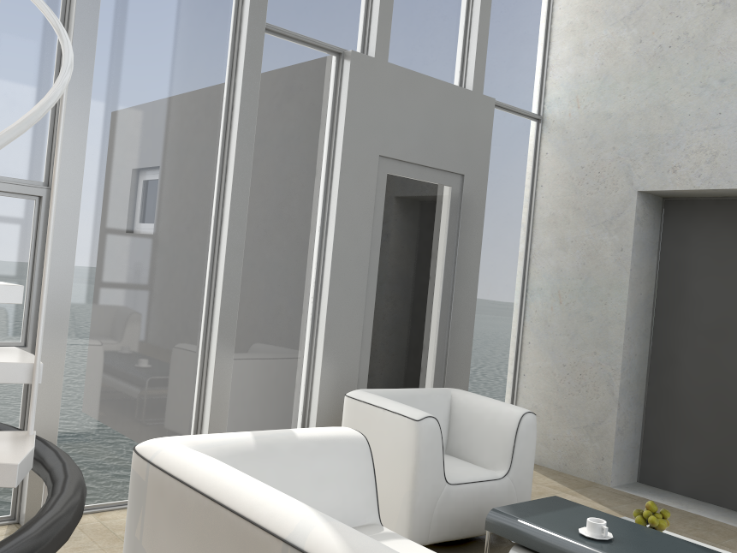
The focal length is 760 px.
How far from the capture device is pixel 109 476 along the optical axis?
3984 millimetres

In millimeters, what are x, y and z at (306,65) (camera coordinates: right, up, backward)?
(-372, 1277, -4588)

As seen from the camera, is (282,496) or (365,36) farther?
(365,36)

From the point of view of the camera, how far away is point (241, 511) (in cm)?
204

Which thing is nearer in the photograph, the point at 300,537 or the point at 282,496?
the point at 300,537

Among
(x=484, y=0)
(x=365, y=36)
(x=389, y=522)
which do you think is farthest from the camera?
(x=484, y=0)

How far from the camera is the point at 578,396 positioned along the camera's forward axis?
5576mm

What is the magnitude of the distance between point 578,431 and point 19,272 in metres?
3.90

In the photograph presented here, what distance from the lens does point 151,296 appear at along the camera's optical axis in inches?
160

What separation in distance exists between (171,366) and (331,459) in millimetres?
1573

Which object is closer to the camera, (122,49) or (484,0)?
(122,49)

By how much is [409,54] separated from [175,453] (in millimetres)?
3482

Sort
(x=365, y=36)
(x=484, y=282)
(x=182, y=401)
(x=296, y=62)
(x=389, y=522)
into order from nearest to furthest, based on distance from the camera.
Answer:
(x=389, y=522)
(x=182, y=401)
(x=296, y=62)
(x=365, y=36)
(x=484, y=282)

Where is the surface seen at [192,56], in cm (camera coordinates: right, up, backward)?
(-95, 119, -412)

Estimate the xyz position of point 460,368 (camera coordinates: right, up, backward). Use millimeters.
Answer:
(666, -662, -5459)

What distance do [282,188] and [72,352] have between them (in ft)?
4.92

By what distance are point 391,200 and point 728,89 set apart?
230 cm

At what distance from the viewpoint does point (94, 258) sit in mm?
3858

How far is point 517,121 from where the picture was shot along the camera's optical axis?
586 cm

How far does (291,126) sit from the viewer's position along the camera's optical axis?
14.9ft

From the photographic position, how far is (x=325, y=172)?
472 centimetres

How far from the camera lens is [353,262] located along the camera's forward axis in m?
4.77

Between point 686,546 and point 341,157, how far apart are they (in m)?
2.84
